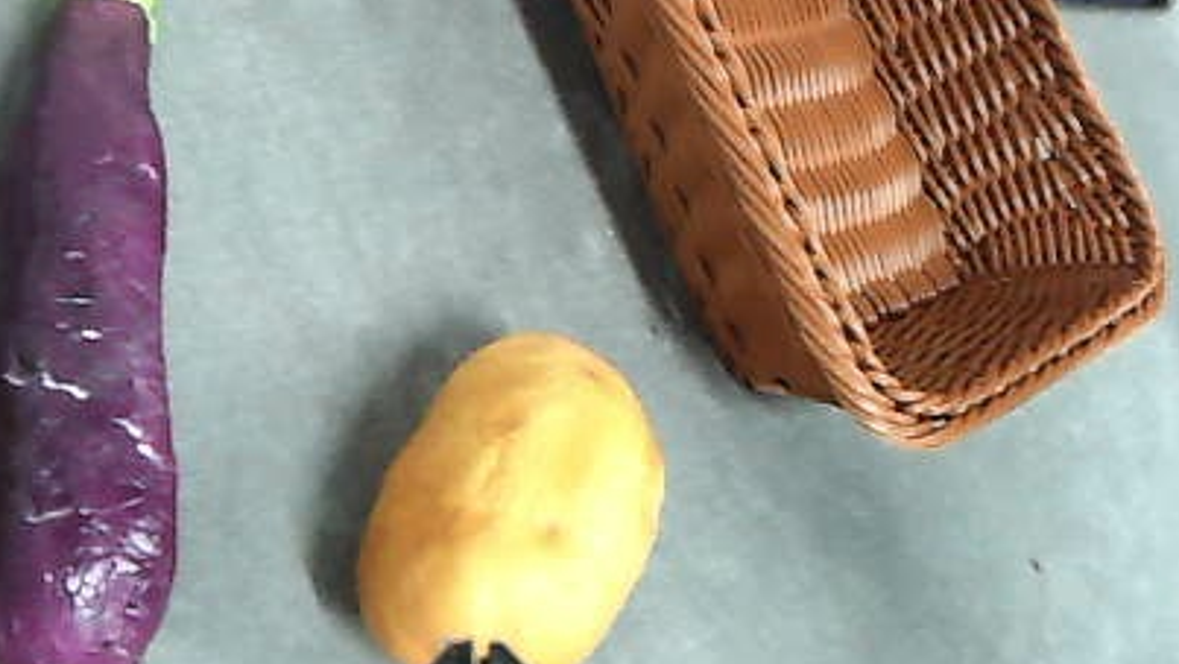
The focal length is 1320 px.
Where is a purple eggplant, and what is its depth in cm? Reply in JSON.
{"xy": [65, 440], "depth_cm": 23.0}
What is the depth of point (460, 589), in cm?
26.4
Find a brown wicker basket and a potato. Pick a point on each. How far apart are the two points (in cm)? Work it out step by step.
Brown wicker basket: at (905, 206), depth ≈ 46.1 cm
Potato: at (516, 519), depth ≈ 26.9 cm
Offset in the image plane ≈ 16.9 cm
Depth offset = 46.1 − 26.9 = 19.2 cm
Distance = √(offset in the image plane² + depth offset²) = √(16.9² + 19.2²) = 25.6 cm
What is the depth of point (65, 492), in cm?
22.7
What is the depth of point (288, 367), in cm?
30.9
